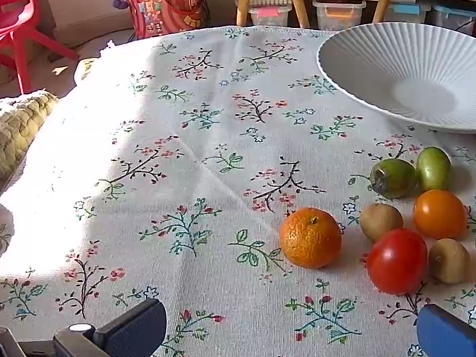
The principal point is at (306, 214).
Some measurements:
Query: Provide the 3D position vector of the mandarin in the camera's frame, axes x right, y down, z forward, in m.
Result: (0.010, 0.013, 0.217)
